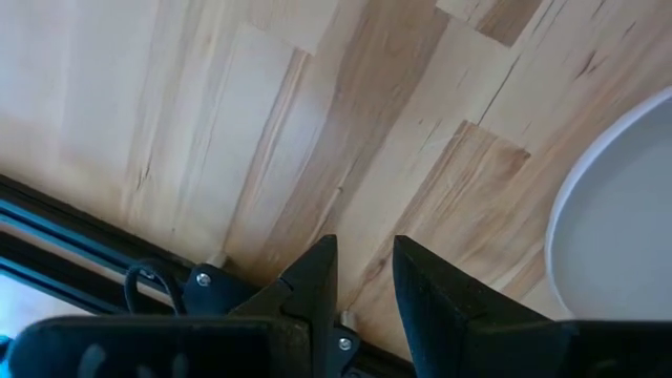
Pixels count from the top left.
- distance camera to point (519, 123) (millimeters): 184
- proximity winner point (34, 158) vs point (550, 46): point (550, 46)
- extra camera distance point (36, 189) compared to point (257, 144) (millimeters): 38
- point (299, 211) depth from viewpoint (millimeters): 225
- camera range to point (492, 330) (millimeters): 53
